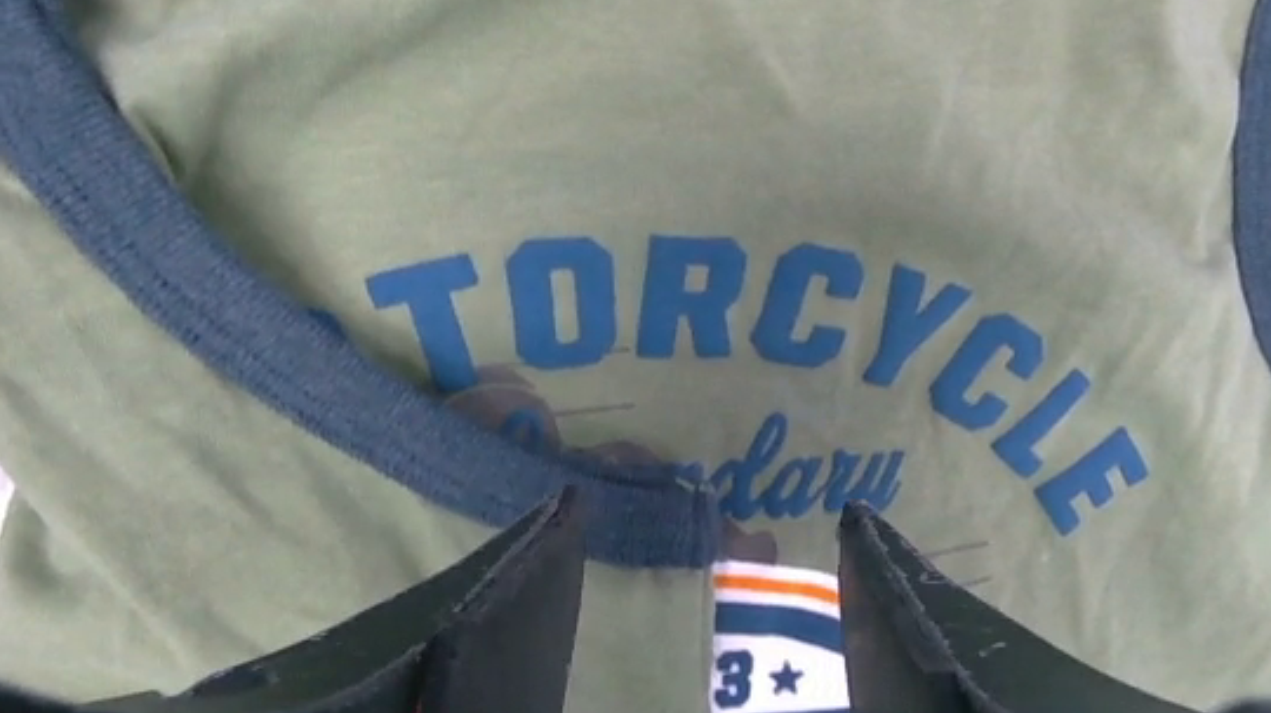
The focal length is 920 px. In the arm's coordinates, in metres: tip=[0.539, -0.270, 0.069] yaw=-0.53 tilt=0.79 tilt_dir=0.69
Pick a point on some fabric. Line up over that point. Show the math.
Fabric: pixel (742, 191)
Spot straight below the gripper: (645, 461)
Offset right in the picture ≈ 0.020 m
Offset up in the picture ≈ 0.056 m
Picture right, in the arm's axes = (cos(yaw), sin(yaw)) = (cos(-0.53), sin(-0.53)) = (0.863, -0.506)
Picture up, in the arm's axes = (-sin(yaw), cos(yaw)) = (0.506, 0.863)
Move = offset right × picture right + offset up × picture up = 0.020 × (0.863, -0.506) + 0.056 × (0.506, 0.863) = (0.046, 0.038) m
Goal = tip + move = (0.539, -0.270) + (0.046, 0.038) = (0.585, -0.232) m
Length of the move = √(0.046² + 0.038²) = 0.060 m
Lined up to begin with (within 0.02 m)? 0.060 ≥ 0.02, so no
